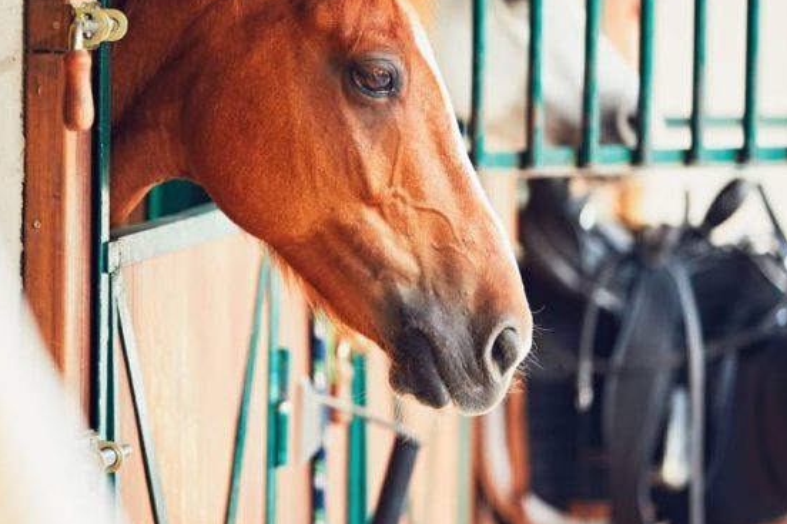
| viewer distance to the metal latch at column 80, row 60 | 2.21 meters |
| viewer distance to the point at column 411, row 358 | 2.57 meters |
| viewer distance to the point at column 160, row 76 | 2.67 meters |
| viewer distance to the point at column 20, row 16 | 2.24 meters |
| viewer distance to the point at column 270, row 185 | 2.59 meters |
